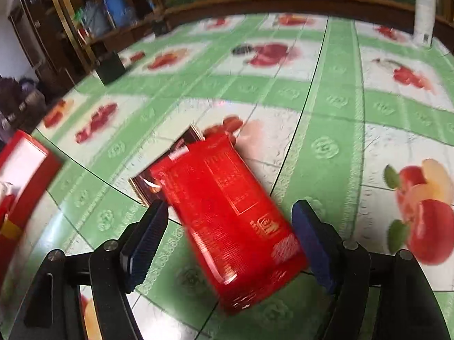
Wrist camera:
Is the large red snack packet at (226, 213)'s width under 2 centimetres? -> No
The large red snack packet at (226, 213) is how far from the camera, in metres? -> 0.116
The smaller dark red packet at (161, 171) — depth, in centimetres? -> 14.3
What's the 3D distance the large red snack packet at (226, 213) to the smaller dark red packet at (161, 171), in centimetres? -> 5.7
